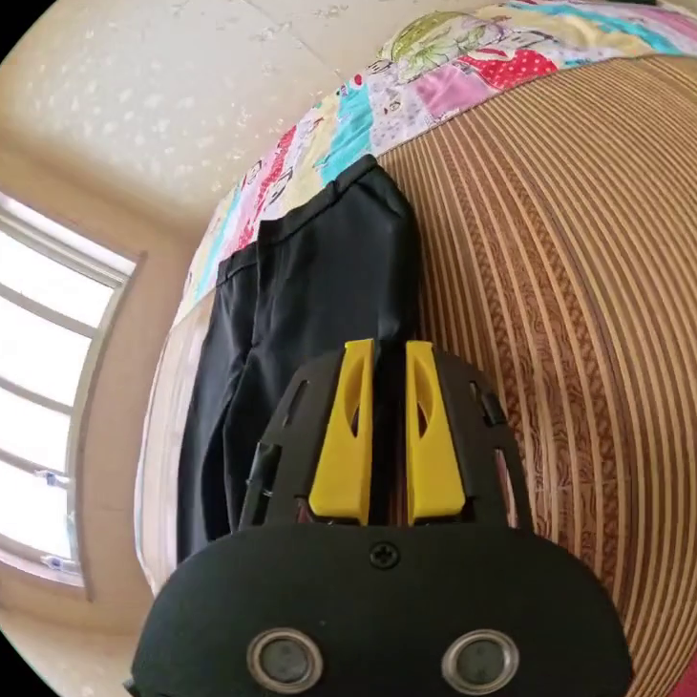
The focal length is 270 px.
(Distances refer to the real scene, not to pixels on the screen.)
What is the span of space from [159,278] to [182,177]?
1.828 feet

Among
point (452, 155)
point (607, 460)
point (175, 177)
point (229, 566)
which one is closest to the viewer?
point (229, 566)

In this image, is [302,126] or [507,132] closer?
[507,132]

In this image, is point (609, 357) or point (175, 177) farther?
point (175, 177)

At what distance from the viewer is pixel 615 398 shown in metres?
0.09

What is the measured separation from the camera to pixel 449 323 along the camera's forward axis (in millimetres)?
179

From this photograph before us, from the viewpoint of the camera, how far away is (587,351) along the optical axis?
0.361ft

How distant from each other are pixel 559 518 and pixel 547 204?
20.8 centimetres

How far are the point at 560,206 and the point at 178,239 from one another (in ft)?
5.96

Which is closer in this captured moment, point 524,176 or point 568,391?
point 568,391

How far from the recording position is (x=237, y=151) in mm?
951

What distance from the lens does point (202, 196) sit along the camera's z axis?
1.16 metres

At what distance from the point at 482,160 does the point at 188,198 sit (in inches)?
59.33

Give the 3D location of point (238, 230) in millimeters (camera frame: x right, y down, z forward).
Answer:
(-332, -342, 718)

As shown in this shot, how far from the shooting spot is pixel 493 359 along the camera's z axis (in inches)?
5.90

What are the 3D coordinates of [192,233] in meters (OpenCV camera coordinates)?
(-0.950, -0.674, 1.387)

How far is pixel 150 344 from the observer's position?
3.930 feet

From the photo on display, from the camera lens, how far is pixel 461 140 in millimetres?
226

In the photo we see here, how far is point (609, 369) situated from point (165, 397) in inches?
37.08

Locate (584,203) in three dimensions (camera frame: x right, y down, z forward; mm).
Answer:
(163, -104, 124)

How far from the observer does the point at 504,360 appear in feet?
0.47

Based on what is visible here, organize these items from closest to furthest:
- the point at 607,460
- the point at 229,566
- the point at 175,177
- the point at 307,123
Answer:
the point at 229,566 < the point at 607,460 < the point at 307,123 < the point at 175,177

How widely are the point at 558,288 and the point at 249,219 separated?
0.75m
